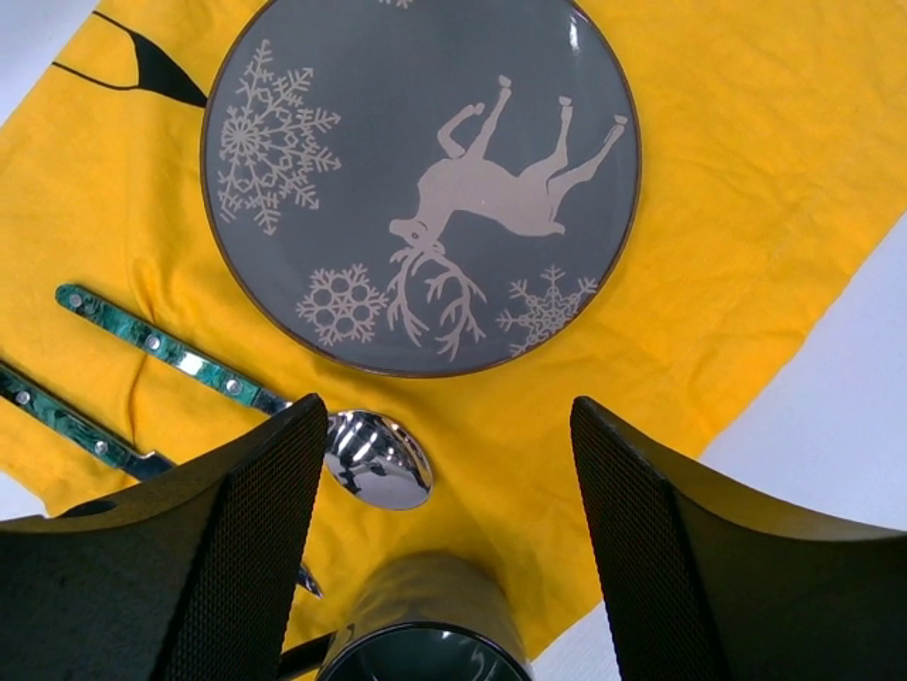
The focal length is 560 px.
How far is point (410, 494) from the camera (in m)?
0.260
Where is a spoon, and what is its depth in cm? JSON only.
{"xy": [373, 457], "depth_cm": 26.2}
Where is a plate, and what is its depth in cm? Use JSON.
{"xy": [420, 163], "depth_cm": 28.1}
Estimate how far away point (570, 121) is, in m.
0.277
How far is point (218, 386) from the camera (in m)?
0.274
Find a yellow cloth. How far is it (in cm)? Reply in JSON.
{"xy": [773, 100], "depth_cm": 28.7}
